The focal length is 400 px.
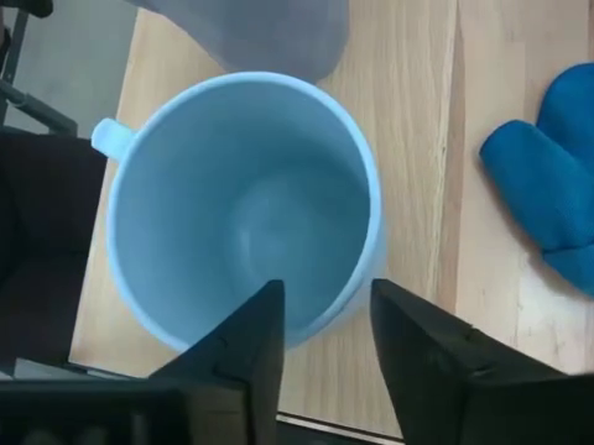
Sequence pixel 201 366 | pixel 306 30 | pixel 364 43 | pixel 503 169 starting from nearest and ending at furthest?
pixel 201 366, pixel 306 30, pixel 364 43, pixel 503 169

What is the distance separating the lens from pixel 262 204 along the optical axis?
18.2cm

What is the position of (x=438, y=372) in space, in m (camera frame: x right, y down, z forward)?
(0.024, 0.025, 0.068)

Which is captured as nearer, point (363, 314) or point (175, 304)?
point (175, 304)

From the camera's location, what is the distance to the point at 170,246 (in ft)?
0.474

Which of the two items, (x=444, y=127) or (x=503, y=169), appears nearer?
(x=444, y=127)

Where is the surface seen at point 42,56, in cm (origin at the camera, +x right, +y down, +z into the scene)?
(-96.5, -63.1, 148.7)

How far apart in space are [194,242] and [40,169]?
2.292ft

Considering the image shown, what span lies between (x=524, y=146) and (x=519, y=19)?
0.127 meters

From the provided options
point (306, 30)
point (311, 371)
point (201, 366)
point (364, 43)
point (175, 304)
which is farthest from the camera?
point (364, 43)

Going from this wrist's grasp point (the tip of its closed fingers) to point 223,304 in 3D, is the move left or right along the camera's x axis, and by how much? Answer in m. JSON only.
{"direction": "left", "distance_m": 0.037}

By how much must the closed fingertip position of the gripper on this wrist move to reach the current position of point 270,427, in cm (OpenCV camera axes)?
(-1.4, 2.3, -2.8)

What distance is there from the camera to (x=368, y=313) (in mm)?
190

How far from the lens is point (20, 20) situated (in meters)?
1.535

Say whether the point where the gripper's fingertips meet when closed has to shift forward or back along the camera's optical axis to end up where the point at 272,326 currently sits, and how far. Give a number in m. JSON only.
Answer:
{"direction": "back", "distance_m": 0.029}

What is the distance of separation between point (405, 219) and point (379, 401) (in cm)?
8.5

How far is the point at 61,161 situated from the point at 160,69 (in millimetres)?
575

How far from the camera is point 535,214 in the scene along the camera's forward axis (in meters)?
0.286

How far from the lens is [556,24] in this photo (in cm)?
33.3

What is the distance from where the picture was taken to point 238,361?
62 mm

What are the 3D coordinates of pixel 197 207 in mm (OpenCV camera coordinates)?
(-40, -6, 158)

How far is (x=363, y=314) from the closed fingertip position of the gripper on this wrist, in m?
0.088

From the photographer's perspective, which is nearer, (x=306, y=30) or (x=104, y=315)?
(x=306, y=30)

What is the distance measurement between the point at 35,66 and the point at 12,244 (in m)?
1.143

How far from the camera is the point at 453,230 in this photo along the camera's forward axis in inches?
12.82

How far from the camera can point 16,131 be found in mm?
803

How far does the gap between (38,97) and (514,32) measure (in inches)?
63.91
